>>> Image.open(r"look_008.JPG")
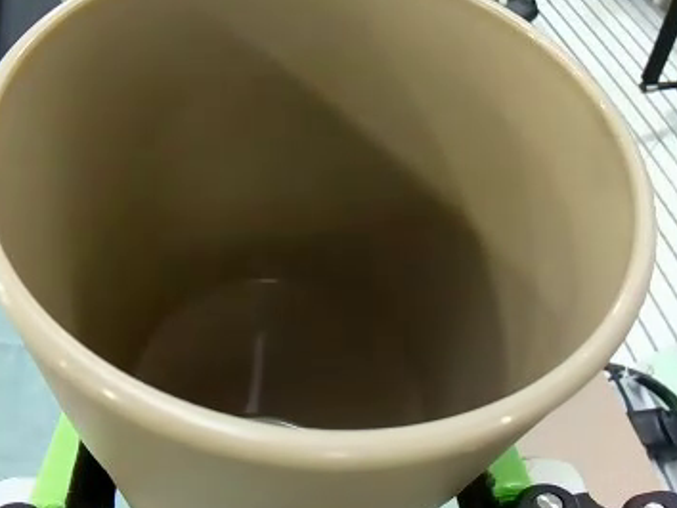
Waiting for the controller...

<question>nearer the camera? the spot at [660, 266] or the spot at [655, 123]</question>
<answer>the spot at [660, 266]</answer>
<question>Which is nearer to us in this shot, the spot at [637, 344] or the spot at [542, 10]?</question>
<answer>the spot at [637, 344]</answer>
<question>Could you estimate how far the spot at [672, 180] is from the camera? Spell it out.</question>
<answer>eighty centimetres</answer>
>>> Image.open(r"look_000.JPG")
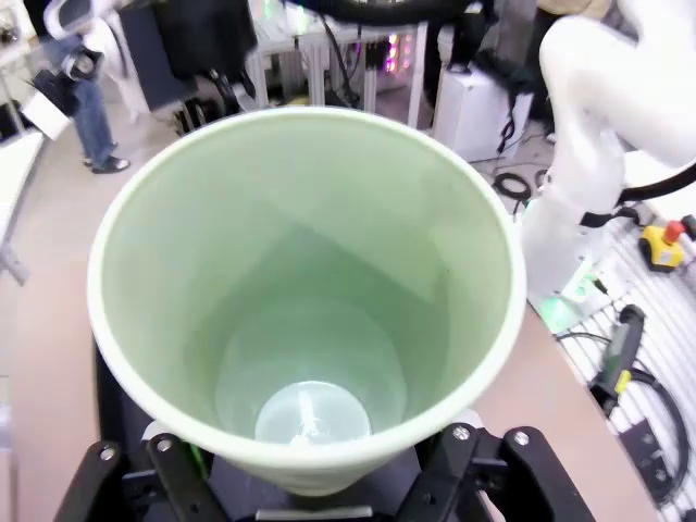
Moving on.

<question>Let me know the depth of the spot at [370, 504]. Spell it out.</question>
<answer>twenty-eight centimetres</answer>
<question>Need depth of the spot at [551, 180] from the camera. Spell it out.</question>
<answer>forty-nine centimetres</answer>
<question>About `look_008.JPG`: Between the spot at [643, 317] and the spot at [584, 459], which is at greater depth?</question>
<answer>the spot at [643, 317]</answer>
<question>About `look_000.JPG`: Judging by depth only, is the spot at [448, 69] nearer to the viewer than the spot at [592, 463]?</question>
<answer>no</answer>
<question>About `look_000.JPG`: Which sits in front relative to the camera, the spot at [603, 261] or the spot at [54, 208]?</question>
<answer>the spot at [603, 261]</answer>
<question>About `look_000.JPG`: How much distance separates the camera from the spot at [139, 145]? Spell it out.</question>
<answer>two hundred thirty centimetres</answer>
